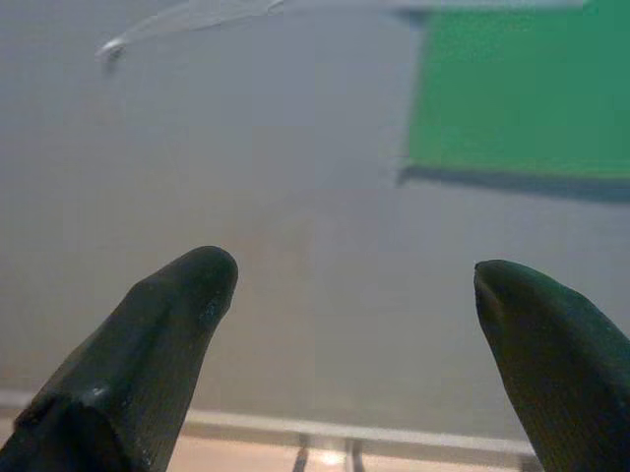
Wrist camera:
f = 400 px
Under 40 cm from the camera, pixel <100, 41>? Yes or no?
yes

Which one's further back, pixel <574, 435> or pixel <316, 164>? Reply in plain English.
Depth comparison of pixel <574, 435> and pixel <316, 164>: the farther is pixel <316, 164>.

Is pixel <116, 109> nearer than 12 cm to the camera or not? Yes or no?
no

